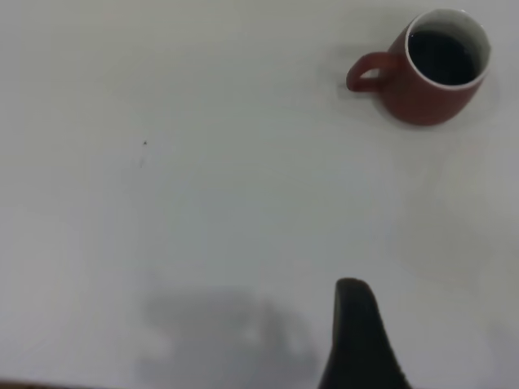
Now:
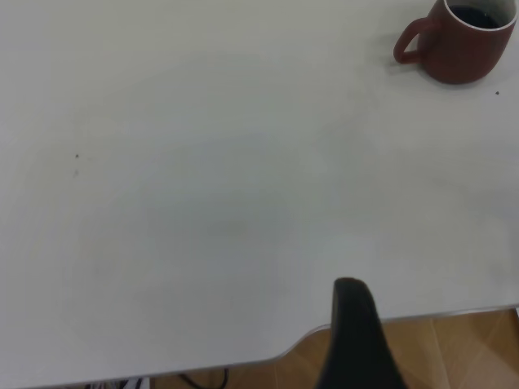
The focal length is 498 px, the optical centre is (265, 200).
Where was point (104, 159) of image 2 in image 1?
[170, 154]
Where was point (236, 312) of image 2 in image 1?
[279, 348]
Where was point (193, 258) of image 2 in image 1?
[246, 283]
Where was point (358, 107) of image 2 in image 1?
[451, 142]
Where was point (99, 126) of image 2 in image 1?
[170, 115]
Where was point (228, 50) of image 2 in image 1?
[319, 44]
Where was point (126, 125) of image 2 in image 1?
[197, 118]
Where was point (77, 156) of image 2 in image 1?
[144, 146]
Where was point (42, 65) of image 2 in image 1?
[118, 29]
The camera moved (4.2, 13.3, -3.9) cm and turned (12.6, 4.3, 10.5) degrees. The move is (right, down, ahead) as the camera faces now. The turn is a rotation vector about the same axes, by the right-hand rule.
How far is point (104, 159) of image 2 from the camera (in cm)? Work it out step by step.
In image 1: (170, 154)
Lens distortion: small
Corrected for the turn = (170, 154) rotated by (-12.6, -4.3, -10.5) degrees = (133, 286)
Parallax in y = 286 - 159 = 127 px
Pixels from centre = 286 - 200 = 86 px
Depth = (focal length * move down - pixels from centre * move ahead) / parallax = (498 * 13.3 - 86 * (-3.9)) / 127 = (6623.4 - (-335.4)) / 127 = 6958.8 / 127 = 54.8 cm
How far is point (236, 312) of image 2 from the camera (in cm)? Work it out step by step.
In image 1: (279, 348)
Lens distortion: small
Corrected for the turn = (279, 348) rotated by (-12.6, -4.3, -10.5) degrees = (281, 475)
Parallax in y = 475 - 312 = 163 px
Pixels from centre = 475 - 200 = 275 px
Depth = (focal length * move down - pixels from centre * move ahead) / parallax = (498 * 13.3 - 275 * (-3.9)) / 163 = (6623.4 - (-1072.5)) / 163 = 7695.9 / 163 = 47.2 cm
